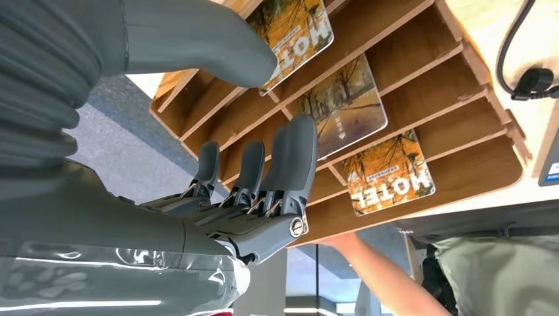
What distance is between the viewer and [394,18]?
145 mm

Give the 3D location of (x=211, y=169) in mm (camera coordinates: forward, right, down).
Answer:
(181, -41, 8)

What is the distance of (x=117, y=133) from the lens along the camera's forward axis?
64.33 inches

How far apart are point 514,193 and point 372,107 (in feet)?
1.31

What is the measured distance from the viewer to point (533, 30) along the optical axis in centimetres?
23.4

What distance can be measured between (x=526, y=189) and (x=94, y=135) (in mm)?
1887

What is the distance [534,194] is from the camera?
0.42 metres

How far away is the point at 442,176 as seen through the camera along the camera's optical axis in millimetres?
188

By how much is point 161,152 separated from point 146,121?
0.26 metres

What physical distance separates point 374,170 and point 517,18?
172 millimetres

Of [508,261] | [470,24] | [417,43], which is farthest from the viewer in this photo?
[508,261]

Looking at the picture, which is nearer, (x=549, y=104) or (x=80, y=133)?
(x=549, y=104)

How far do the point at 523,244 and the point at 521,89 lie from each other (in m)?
0.69

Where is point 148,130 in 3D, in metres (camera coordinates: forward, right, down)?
(1.586, -0.705, -0.146)

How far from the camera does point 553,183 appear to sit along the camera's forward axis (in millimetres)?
383

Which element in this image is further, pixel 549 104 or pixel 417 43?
pixel 549 104

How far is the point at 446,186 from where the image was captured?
0.606 ft

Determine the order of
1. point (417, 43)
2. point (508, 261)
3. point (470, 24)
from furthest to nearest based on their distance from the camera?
1. point (508, 261)
2. point (470, 24)
3. point (417, 43)

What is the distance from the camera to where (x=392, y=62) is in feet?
0.55

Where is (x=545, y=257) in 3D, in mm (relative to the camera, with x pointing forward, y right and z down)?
(707, 643, 244)

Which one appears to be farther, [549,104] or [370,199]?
[549,104]

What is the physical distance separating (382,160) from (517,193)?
0.37 meters

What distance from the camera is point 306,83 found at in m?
0.18
